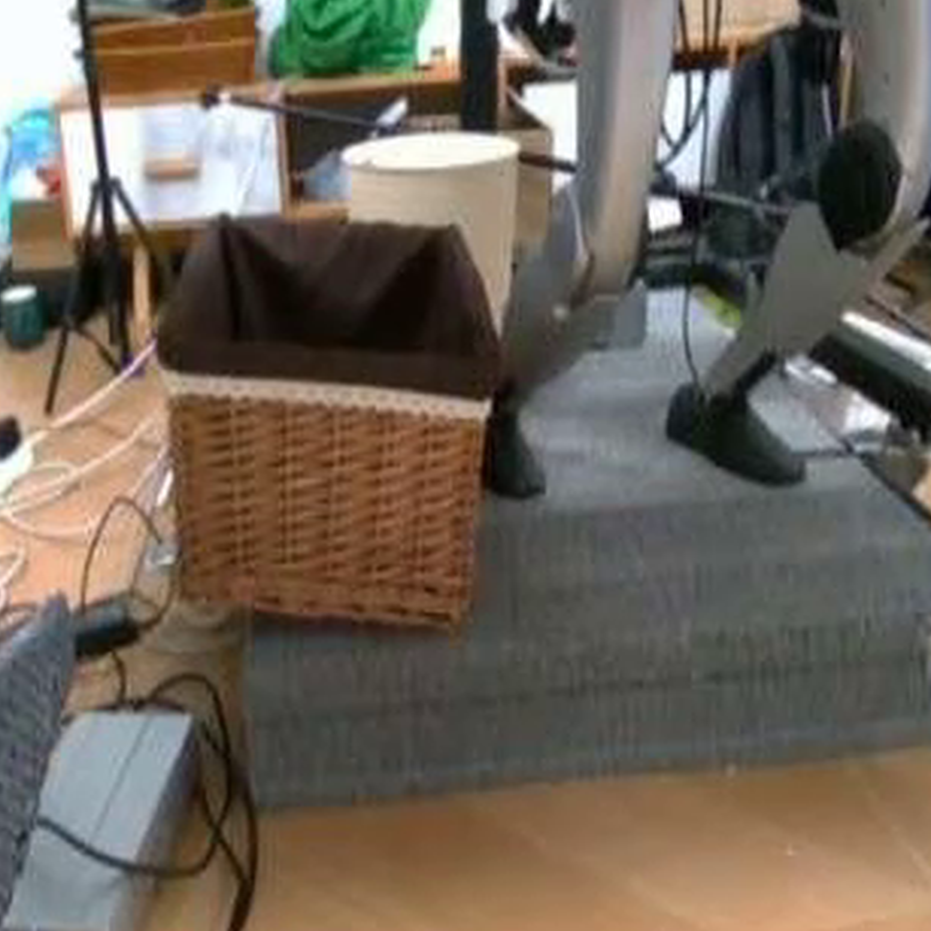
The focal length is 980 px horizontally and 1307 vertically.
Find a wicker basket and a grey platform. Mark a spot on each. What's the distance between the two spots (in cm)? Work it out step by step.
Wicker basket: at (329, 498), depth ≈ 92.8 cm
Grey platform: at (680, 614), depth ≈ 98.4 cm
Gap across the image ≈ 36.0 cm
Depth gap = 98.4 - 92.8 = 5.6 cm
Distance = √(gap across the image² + depth gap²) = √(36.0² + 5.6²) = 36.4 cm
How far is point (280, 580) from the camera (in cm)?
95.9
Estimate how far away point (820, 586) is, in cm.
100.9
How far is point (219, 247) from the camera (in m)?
1.14
